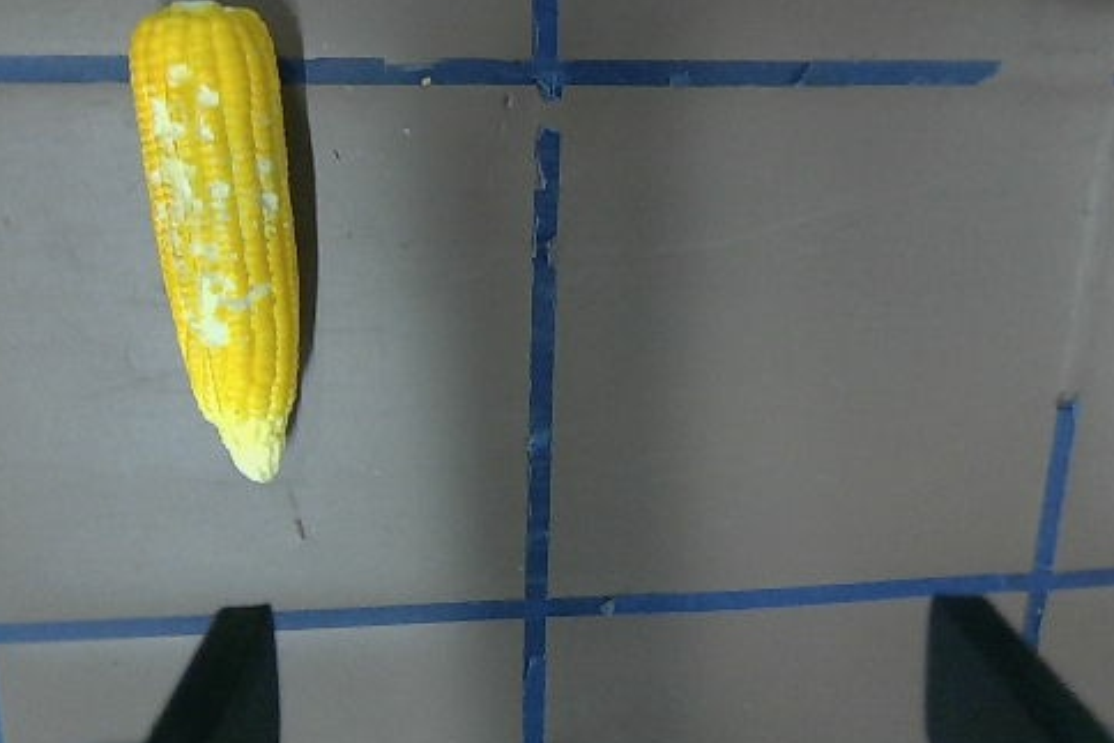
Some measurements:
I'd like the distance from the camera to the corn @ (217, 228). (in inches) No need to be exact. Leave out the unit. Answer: 15
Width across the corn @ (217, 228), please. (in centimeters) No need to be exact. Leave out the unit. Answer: 5
